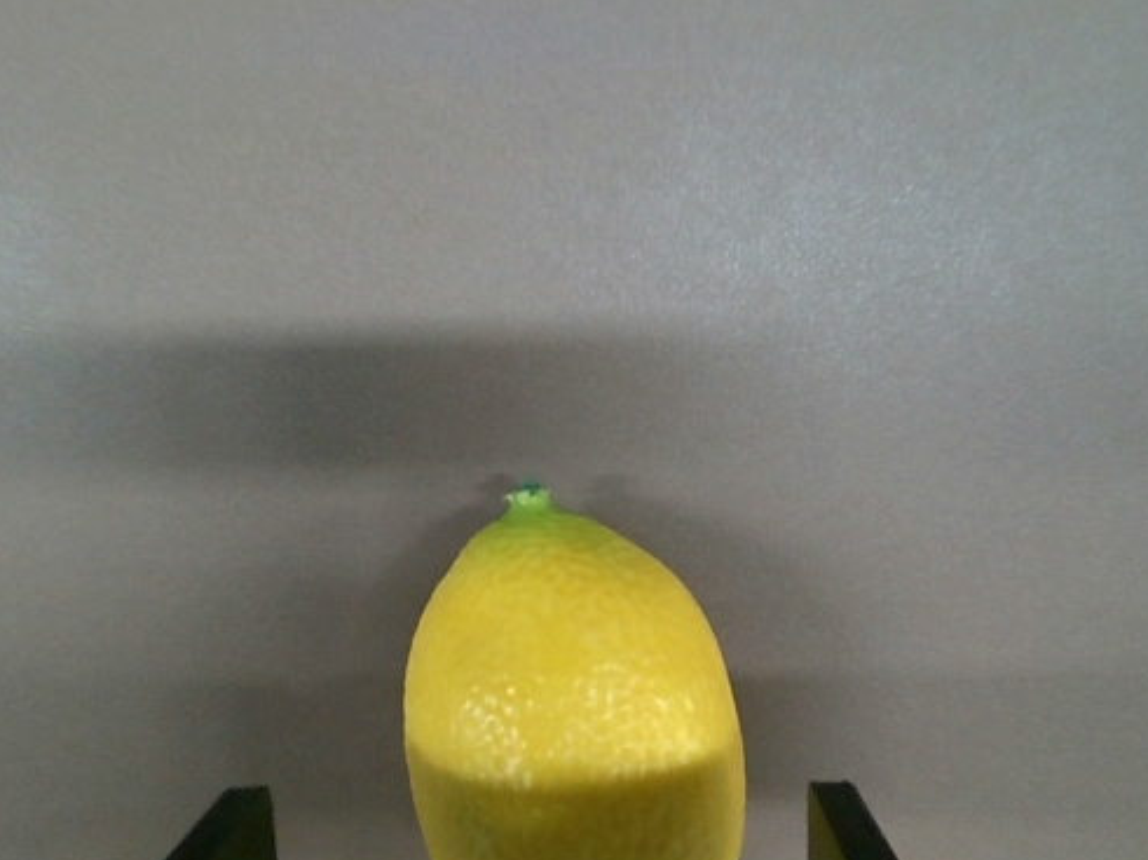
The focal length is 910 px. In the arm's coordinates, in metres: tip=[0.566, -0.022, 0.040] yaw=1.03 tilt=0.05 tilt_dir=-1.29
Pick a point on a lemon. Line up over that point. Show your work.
Lemon: at (575, 744)
Where the gripper would land: (543, 797)
Error right in the image ≈ 0.007 m
Error up in the image ≈ 0.020 m
Image right, in the arm's axes = (cos(yaw), sin(yaw)) = (cos(1.03), sin(1.03)) = (0.515, 0.857)
Image up, in the arm's axes = (-sin(yaw), cos(yaw)) = (-0.857, 0.515)
Move = error right · image right + error up · image up = 0.007 · (0.515, 0.857) + 0.020 · (-0.857, 0.515) = (-0.014, 0.016) m
Target = tip + move = (0.566, -0.022) + (-0.014, 0.016) = (0.552, -0.006) m
Length of the move = √((-0.014)² + 0.016²) = 0.021 m
Lined up before moving (within 0.02 m)? 0.021 ≥ 0.02, so no
